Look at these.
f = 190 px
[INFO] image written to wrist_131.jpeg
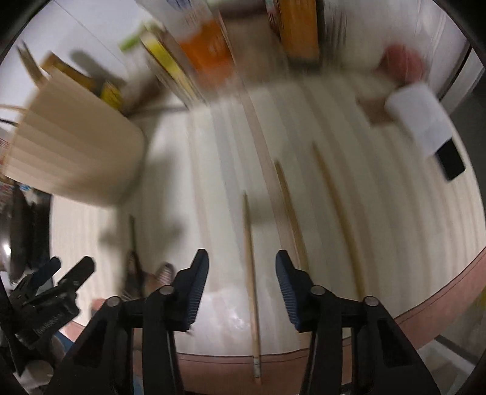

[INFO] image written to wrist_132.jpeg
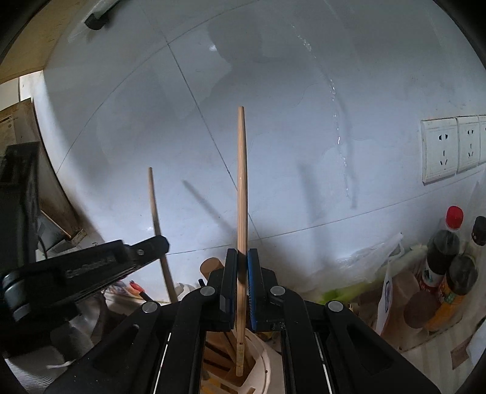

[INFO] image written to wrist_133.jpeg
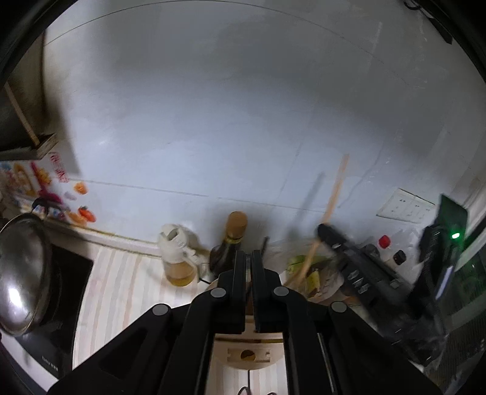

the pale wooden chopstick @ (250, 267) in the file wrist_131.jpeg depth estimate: 0.177 metres
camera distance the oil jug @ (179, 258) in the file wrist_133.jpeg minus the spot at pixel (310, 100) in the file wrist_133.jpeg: 0.119 metres
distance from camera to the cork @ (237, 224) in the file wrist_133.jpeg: 0.289 metres
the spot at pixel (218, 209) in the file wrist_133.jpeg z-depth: 0.343 metres
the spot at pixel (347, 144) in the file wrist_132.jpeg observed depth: 0.182 metres
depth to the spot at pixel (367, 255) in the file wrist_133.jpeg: 0.181 metres
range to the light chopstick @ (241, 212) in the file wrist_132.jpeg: 0.119 metres
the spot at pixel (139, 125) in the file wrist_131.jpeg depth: 0.274 metres
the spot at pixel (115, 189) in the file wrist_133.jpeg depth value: 0.292 metres
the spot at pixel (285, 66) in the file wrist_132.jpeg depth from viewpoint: 0.152 metres
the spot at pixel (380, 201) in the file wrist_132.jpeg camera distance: 0.204 metres
